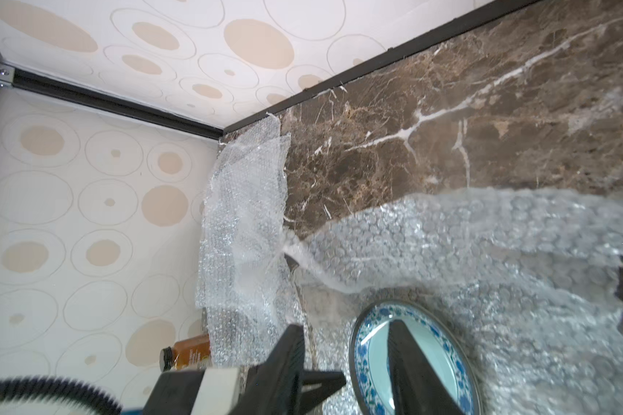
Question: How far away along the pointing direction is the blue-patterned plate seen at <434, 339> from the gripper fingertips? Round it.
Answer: 10cm

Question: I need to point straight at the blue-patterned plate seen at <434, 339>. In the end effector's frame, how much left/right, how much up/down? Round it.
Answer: right: 9cm; down: 15cm

